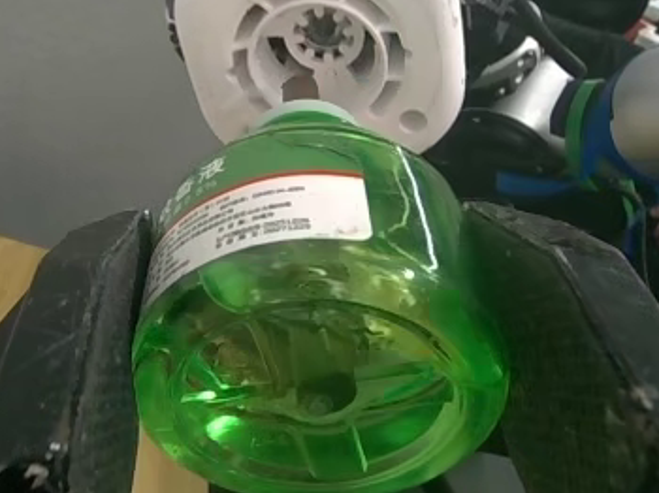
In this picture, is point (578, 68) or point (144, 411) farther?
point (578, 68)

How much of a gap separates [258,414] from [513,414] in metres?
0.03

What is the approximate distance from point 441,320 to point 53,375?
4.1 cm

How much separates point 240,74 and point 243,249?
0.214 ft

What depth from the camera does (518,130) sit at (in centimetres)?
33.8

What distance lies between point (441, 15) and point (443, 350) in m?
0.06

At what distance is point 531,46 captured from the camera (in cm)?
32.8

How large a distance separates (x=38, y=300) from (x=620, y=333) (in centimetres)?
5.3

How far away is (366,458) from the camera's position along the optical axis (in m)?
0.10

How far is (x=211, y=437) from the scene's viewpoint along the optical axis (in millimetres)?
96

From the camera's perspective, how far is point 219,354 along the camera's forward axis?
0.09 metres

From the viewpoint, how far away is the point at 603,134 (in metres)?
0.34

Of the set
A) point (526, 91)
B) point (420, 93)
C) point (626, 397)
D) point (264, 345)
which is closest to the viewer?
point (626, 397)

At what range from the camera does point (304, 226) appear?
0.266ft

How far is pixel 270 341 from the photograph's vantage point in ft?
0.28

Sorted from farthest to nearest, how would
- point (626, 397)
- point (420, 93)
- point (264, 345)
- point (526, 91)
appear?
point (526, 91), point (420, 93), point (264, 345), point (626, 397)

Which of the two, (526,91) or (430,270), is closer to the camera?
(430,270)

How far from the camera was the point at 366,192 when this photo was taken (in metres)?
0.09

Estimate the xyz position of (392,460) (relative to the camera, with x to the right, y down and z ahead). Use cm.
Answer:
(0.8, 2.7, 9.9)

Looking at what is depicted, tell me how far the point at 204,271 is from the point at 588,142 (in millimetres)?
304

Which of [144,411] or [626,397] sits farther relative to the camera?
[144,411]

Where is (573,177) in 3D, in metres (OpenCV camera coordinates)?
(0.114, -0.033, 0.364)

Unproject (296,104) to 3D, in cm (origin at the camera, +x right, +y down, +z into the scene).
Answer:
(-0.6, -2.3, 12.1)
